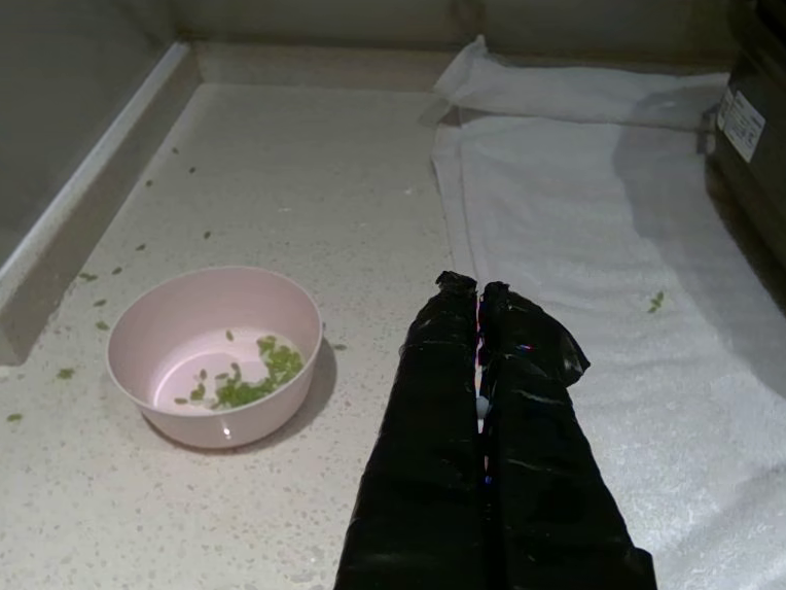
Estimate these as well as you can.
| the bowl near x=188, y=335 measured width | 11.5 centimeters |
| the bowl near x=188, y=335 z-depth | 42.2 centimeters |
